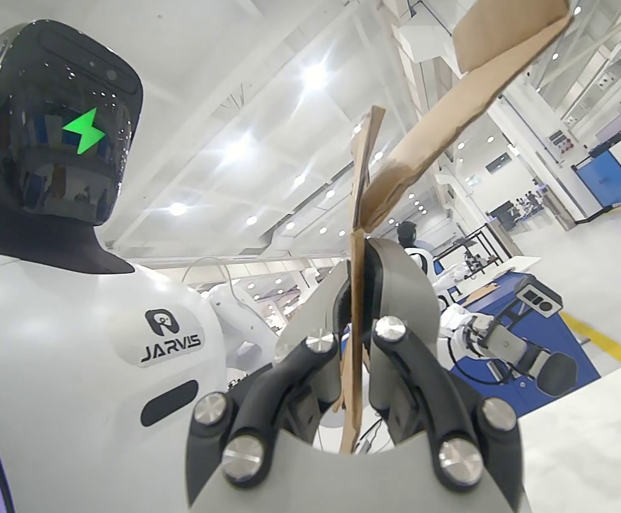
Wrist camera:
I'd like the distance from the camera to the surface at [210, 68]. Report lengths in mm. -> approximately 3341 mm
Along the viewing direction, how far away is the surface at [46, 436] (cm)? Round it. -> approximately 21 cm
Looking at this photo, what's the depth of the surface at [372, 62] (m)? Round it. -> approximately 4.19 m
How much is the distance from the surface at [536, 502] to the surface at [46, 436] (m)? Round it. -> approximately 0.62 m
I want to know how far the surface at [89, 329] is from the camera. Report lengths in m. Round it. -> approximately 0.26 m
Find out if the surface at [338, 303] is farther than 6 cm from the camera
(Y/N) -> Y
